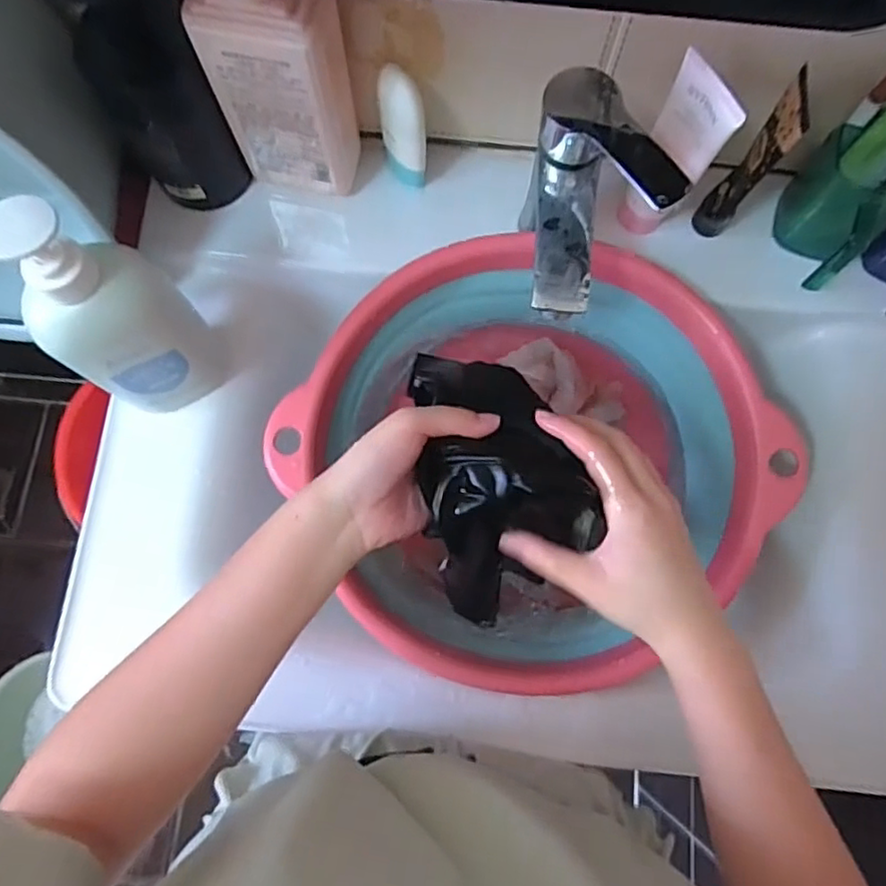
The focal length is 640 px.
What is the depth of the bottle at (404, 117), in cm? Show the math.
Endpoints: (395, 65), (411, 185)
True size ≈ 9.9 cm
Size in the image = √((411 − 395)² + (185 − 65)²) = 121 px
Depth = focal length × true size ÷ size in the image = 640 × 9.9 ÷ 121 = 52.4 cm
